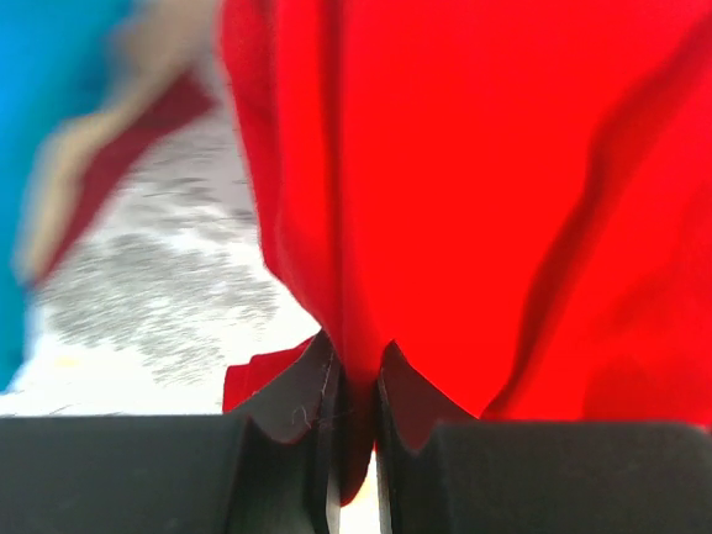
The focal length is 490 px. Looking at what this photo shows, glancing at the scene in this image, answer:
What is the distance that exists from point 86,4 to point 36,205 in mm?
84

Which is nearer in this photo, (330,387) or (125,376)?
(330,387)

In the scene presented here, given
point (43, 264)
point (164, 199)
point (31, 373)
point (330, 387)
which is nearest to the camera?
point (330, 387)

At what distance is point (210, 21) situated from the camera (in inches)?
8.58

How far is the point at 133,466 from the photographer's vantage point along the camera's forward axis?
0.102ft

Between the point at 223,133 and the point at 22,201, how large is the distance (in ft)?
0.34

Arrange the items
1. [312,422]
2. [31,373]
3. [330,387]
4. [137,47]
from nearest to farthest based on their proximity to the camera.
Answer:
1. [312,422]
2. [330,387]
3. [137,47]
4. [31,373]

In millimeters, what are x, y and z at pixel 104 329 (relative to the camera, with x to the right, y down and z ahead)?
(-153, 38, 293)

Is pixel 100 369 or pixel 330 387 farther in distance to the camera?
pixel 100 369

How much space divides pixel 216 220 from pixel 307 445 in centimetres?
23.4

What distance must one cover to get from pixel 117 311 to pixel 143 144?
0.360 ft

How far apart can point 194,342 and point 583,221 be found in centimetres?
23.8

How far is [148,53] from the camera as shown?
0.21 metres

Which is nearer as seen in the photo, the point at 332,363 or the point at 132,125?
the point at 332,363

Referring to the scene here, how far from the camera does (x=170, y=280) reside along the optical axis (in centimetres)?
28.9

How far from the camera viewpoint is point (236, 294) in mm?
300

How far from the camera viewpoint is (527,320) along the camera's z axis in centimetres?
17.4

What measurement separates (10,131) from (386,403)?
0.18m

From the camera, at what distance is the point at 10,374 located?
240 millimetres

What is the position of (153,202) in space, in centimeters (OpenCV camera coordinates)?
(-11.2, -3.6, 26.9)

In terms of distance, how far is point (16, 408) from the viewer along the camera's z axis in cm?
30.3

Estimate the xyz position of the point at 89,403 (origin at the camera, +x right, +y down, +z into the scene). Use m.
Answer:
(-0.172, 0.089, 0.310)

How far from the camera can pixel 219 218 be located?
27.9cm
